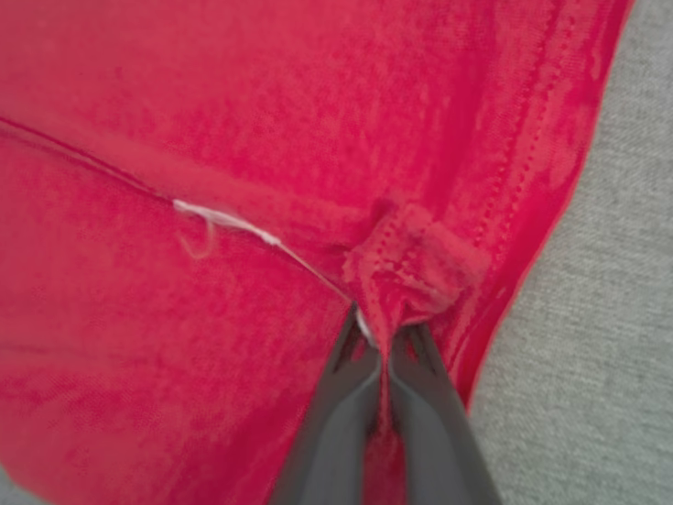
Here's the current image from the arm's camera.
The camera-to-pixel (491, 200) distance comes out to 97 mm.
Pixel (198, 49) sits 125 mm from the camera.
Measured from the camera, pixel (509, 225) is 95 mm away.
